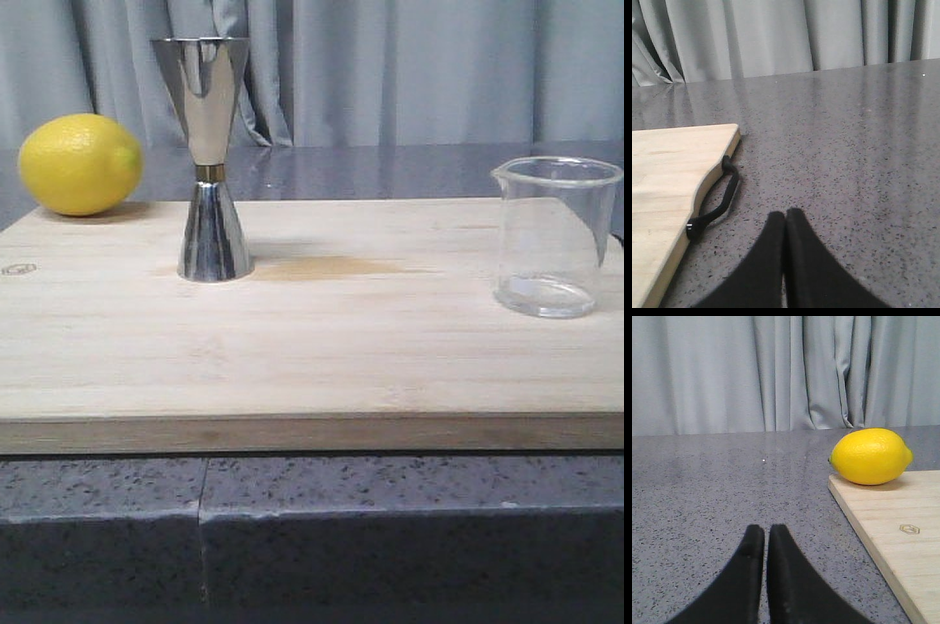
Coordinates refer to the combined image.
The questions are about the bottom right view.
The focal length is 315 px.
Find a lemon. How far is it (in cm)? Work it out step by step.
Pixel: (871, 456)
Endpoints: (848, 479), (895, 432)
Apparent span = √((895 − 848)² + (479 − 432)²) = 66 px
True span ≈ 7.4 cm
Depth = focal length × true span ÷ apparent span = 315 × 7.4 ÷ 66 = 35.3 cm
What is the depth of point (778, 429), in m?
0.724
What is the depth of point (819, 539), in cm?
30.4
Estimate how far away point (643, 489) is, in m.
0.426
